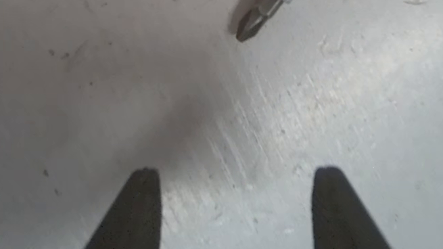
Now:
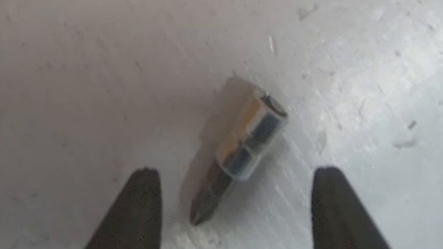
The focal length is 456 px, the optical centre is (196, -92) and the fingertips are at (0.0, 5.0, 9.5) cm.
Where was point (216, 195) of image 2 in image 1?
[264, 13]
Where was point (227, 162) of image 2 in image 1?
out of view
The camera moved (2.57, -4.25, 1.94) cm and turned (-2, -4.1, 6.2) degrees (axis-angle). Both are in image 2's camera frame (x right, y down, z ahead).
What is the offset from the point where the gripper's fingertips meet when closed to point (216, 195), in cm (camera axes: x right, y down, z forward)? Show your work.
Match in image 1: (264, 13)
Lens distortion: small
Corrected for the turn = (264, 13) rotated by (2, 4.1, -6.2) degrees = (307, -12)
Shift in y = -12 - 195 = -207 px
Pixels from centre = -12 - (-92) = 80 px
Depth = (focal length * move down - pixels from centre * move ahead) / shift = (456 * (-4.25) - 80 * 1.94) / (-207) = (-1938 - 155.2) / (-207) = -2093.2 / (-207) = 10.1 cm
Right of the camera ~ 0.4 cm
Down from the camera ~ 6.0 cm
Offset = (right, down, depth) - fingertips = (0.4, 6.0, 10.1) - (0.0, 5.0, 9.5) = (0.4, 1.0, 0.6) cm
Between the fingers? maybe
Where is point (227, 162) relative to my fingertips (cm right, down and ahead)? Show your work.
Match in image 1: out of view, so can't triangulate
Estimated depth ~ 10.5 cm
Right of the camera ~ 0.7 cm
Down from the camera ~ 5.5 cm
Offset = (right, down, depth) - fingertips = (0.7, 5.5, 10.5) - (0.0, 5.0, 9.5) = (0.7, 0.5, 1.0) cm
Between the fingers? maybe
